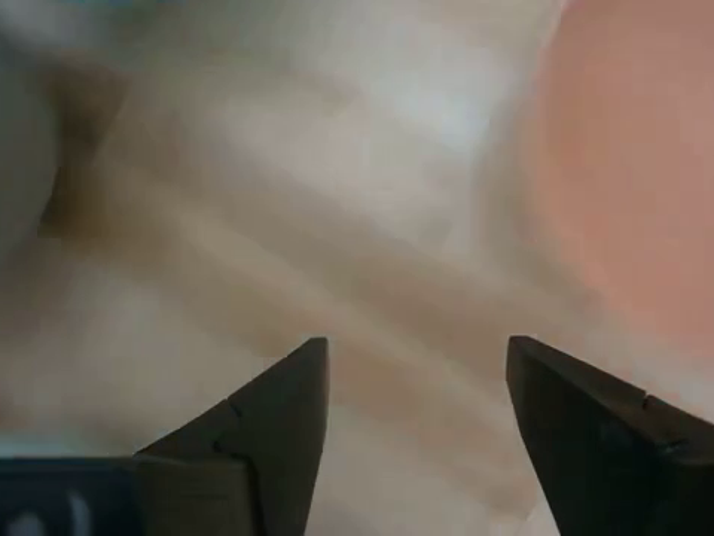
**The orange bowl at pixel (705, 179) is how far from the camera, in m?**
Roughly 0.202 metres

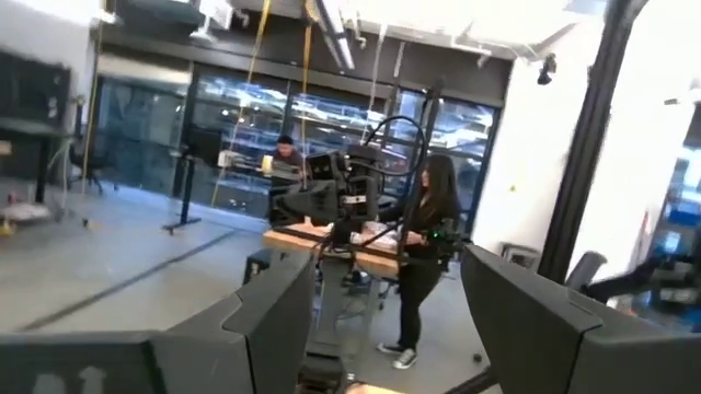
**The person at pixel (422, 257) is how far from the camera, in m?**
Roughly 2.095 metres

